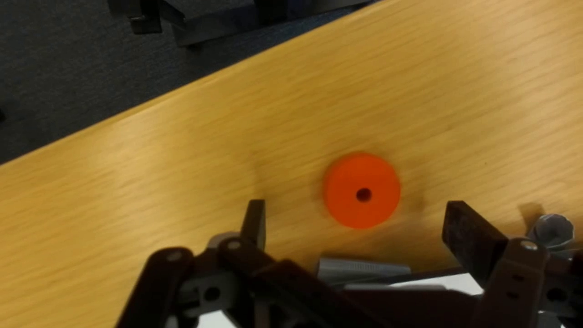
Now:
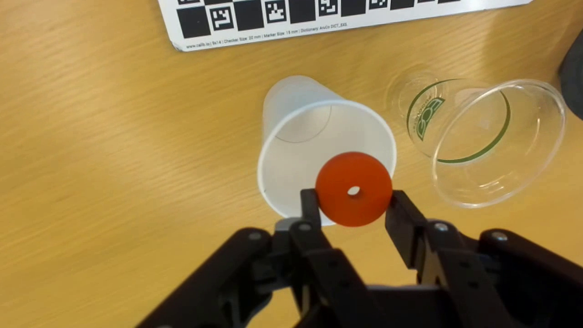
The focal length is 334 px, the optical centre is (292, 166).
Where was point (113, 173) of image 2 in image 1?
out of view
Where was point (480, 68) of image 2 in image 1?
out of view
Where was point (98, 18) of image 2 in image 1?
out of view
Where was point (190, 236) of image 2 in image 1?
out of view
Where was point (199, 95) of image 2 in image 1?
out of view
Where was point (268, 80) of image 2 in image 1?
out of view
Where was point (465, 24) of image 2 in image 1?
out of view
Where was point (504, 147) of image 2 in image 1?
out of view
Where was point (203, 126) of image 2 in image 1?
out of view
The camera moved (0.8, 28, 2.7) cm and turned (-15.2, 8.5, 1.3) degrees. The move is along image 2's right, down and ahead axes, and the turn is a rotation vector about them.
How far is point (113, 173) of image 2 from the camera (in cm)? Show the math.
In image 1: out of view, so can't triangulate
Depth by eye ≈ 29.9 cm
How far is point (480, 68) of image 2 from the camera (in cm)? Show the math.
In image 1: out of view, so can't triangulate
Depth by eye ≈ 31.2 cm
